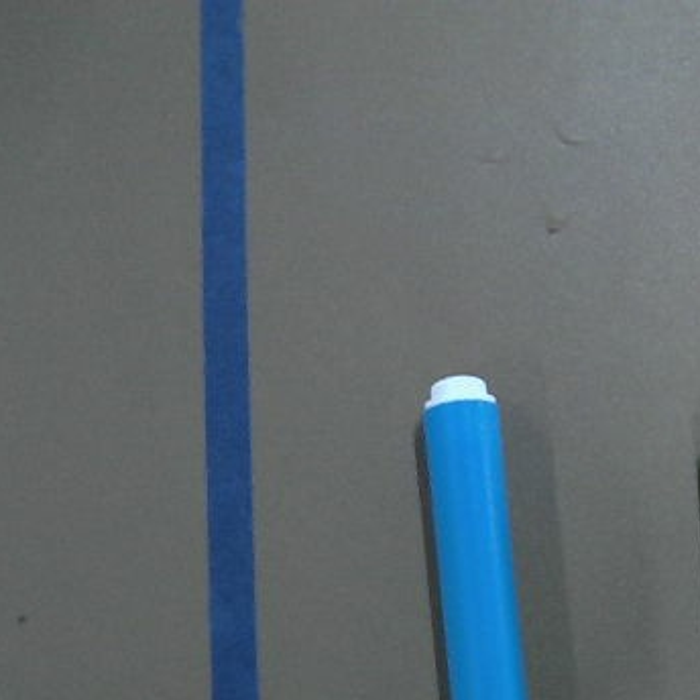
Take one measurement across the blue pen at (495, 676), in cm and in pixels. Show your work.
True span ≈ 1.5 cm
Edges: (450, 681), (523, 674)
Apparent span = √((523 − 450)² + (681 − 674)²) = 73 px
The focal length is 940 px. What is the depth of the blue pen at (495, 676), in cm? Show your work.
Distance from the camera = focal length × true span ÷ apparent span = 940 × 1.5 ÷ 73 = 19.3 cm
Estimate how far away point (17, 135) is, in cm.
21.8
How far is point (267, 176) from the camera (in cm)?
21.5
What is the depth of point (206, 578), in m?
0.20
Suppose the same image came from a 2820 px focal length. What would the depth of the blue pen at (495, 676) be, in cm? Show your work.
Distance from the camera = focal length × true span ÷ apparent span = 2820 × 1.5 ÷ 73 = 57.9 cm
